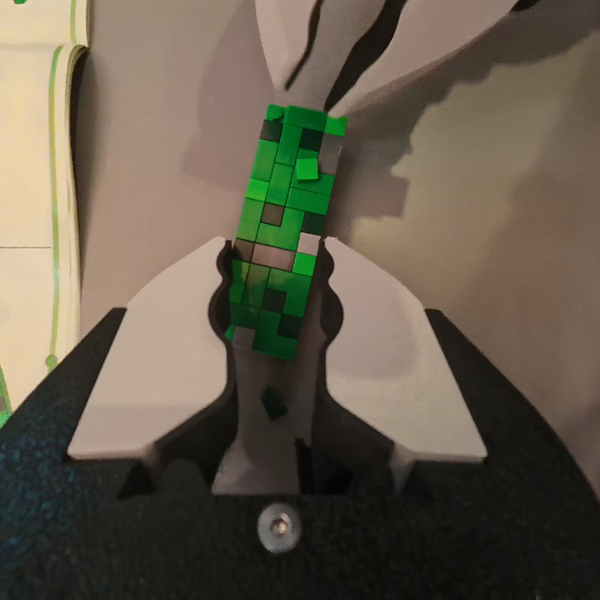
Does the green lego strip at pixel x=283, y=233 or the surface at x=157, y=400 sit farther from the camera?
The green lego strip at pixel x=283, y=233.
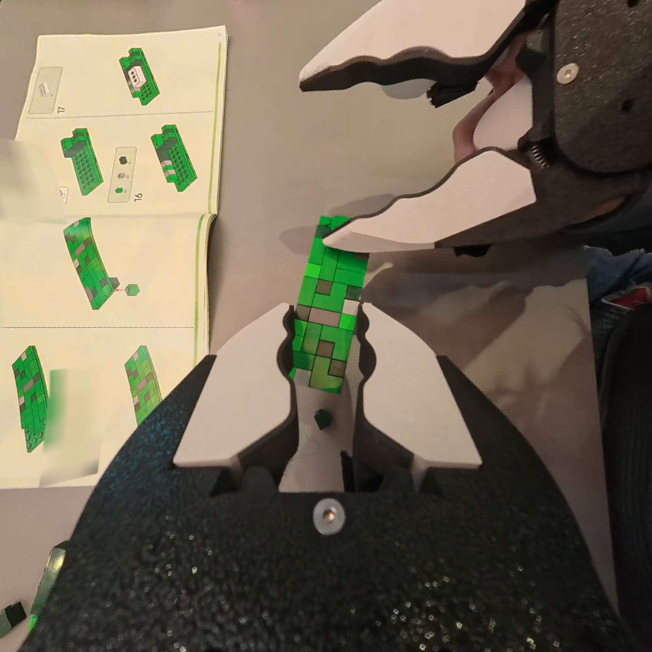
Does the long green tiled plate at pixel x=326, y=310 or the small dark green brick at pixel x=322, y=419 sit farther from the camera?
The small dark green brick.
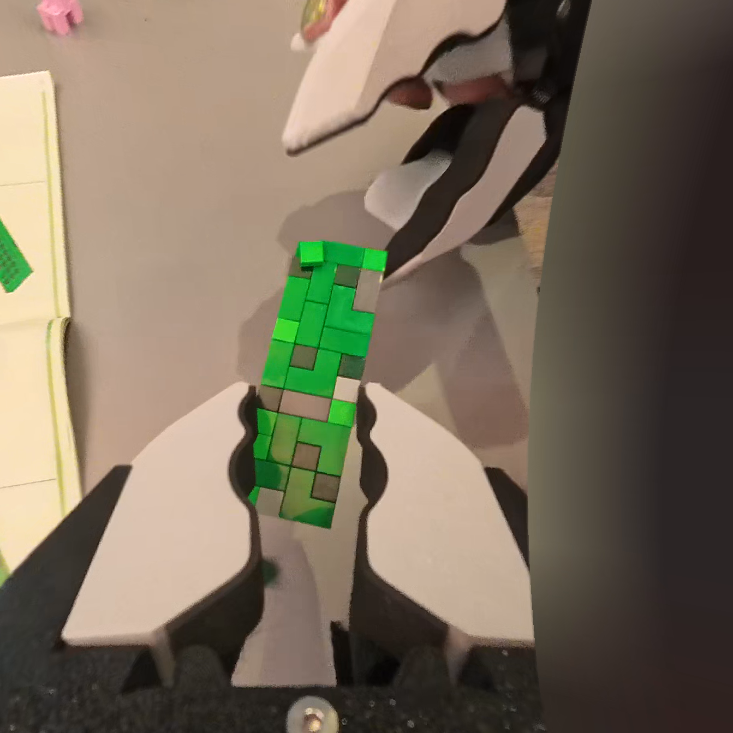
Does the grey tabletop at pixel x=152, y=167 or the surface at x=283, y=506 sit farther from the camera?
The grey tabletop at pixel x=152, y=167.
